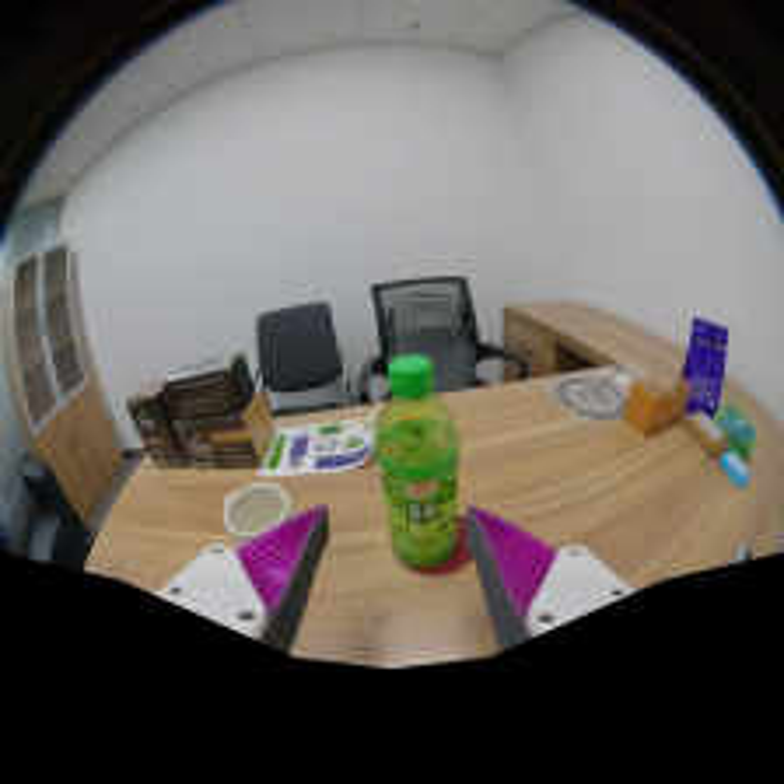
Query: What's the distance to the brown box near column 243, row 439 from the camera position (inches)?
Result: Somewhere near 16.1 inches.
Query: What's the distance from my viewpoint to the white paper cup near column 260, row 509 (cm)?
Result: 28.5 centimetres from the camera.
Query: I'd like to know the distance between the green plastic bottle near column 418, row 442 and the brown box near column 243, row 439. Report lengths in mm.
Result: roughly 323 millimetres
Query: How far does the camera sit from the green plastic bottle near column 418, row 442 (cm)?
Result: Roughly 19.6 centimetres from the viewpoint.
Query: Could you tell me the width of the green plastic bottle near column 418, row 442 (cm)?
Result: It measures about 5.3 centimetres.
